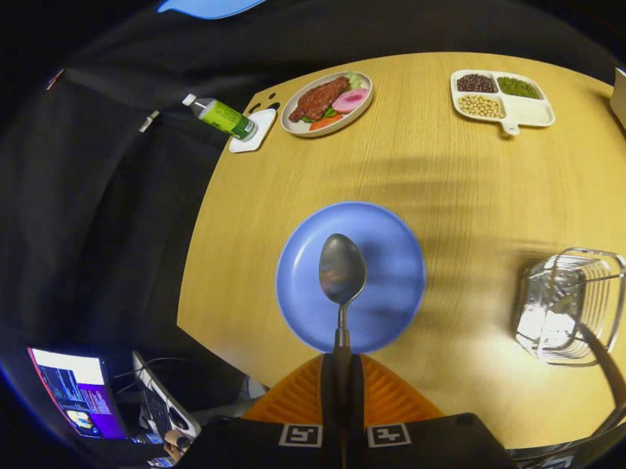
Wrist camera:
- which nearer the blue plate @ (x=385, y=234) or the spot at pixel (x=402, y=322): The spot at pixel (x=402, y=322).
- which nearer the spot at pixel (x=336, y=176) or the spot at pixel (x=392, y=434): The spot at pixel (x=392, y=434).
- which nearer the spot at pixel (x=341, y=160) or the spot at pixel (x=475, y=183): The spot at pixel (x=475, y=183).
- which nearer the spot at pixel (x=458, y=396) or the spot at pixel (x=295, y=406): The spot at pixel (x=295, y=406).
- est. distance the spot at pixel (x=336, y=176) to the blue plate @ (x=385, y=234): 148 millimetres.
